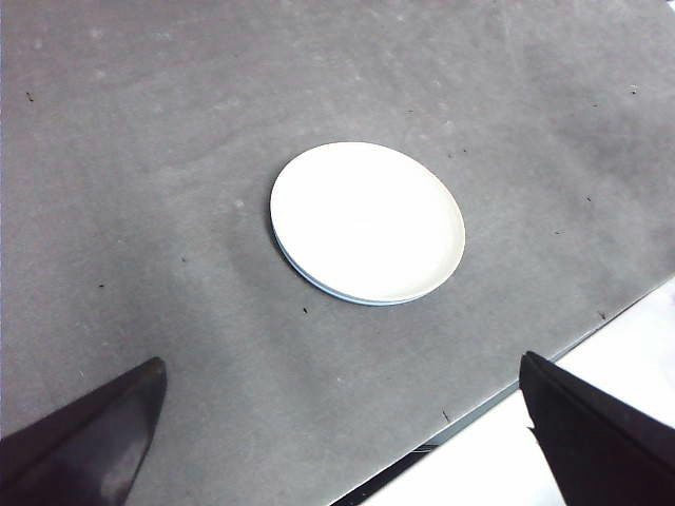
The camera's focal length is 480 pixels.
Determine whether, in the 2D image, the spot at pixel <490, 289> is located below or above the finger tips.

above

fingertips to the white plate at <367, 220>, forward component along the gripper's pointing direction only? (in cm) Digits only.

38.5

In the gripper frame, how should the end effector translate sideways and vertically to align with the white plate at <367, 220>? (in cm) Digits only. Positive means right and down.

[2.2, 7.5]

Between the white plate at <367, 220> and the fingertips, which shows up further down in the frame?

the fingertips

